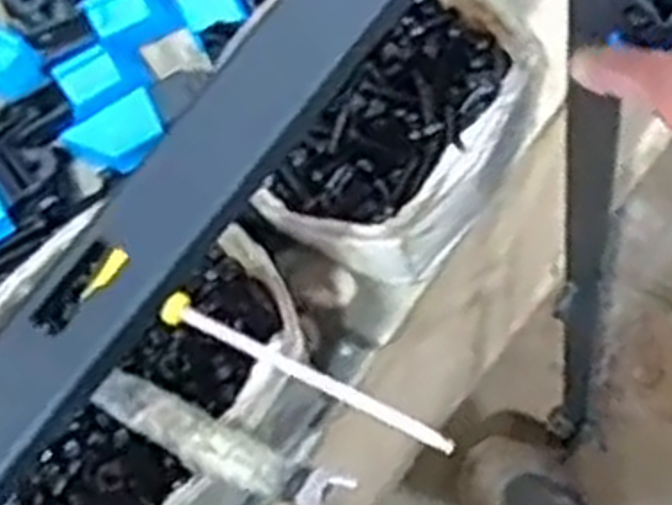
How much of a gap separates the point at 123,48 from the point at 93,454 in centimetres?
23.1

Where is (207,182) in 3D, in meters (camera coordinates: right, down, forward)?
(-0.038, -0.021, 0.367)

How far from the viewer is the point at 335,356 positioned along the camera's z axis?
26.32 inches

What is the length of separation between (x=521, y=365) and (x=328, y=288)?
0.747 m

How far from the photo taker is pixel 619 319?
54.61 inches

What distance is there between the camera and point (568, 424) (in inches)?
51.75

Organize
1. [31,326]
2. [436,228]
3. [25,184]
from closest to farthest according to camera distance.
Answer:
[31,326] → [436,228] → [25,184]

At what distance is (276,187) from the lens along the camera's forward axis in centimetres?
62.0

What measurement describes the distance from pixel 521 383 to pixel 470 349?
276 mm

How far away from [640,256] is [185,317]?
89.5cm

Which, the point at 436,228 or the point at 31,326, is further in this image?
the point at 436,228

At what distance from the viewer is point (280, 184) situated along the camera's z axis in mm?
620

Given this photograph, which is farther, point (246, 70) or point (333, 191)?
point (333, 191)

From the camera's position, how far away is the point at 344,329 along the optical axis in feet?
2.193

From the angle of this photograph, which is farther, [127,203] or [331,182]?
[331,182]

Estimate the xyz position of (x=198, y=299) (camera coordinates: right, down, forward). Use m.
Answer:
(-0.068, 0.023, 0.624)

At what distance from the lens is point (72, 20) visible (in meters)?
0.731

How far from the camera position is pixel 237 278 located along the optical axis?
63.2 centimetres

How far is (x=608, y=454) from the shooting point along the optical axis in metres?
1.363

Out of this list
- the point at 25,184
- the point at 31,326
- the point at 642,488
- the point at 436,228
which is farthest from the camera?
the point at 642,488

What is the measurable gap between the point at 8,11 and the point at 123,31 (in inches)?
3.15

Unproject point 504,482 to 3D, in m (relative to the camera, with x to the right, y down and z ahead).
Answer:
(0.161, 0.219, 1.200)

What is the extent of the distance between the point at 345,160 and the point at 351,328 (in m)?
0.092
